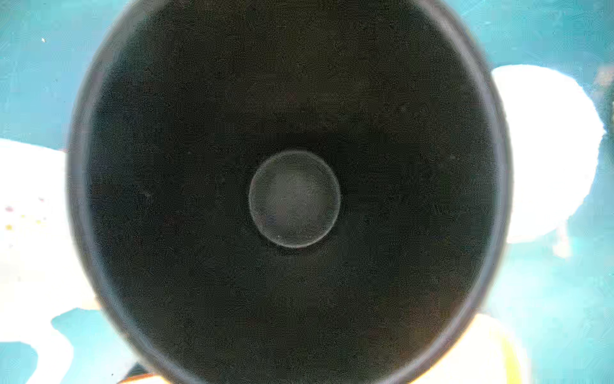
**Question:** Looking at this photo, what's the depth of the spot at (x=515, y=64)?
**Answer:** It's about 139 millimeters away.

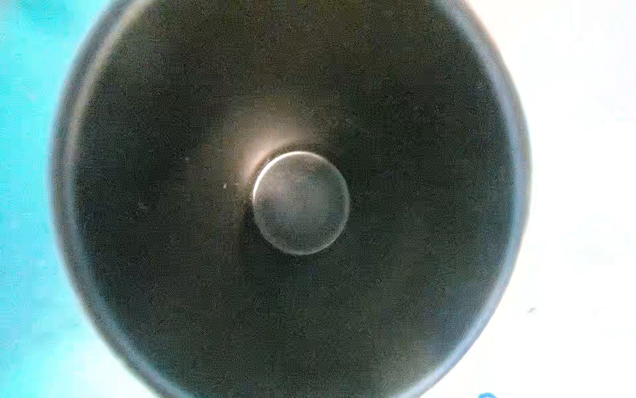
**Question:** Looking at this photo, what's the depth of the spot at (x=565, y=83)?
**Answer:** It's about 153 millimeters away.

